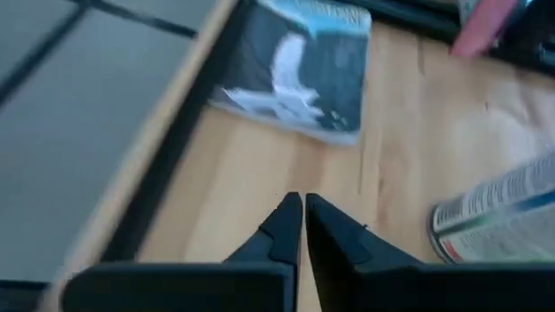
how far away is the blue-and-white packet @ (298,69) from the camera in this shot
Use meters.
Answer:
The blue-and-white packet @ (298,69) sits about 0.331 meters away.
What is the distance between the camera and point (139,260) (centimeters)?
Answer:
It's about 21.7 centimeters away.
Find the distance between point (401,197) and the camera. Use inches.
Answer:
I'd say 11.0 inches.
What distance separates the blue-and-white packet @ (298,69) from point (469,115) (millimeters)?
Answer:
It comes to 221 millimeters.
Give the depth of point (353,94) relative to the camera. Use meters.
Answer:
It's 0.326 meters away.
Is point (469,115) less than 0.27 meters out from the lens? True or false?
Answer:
false
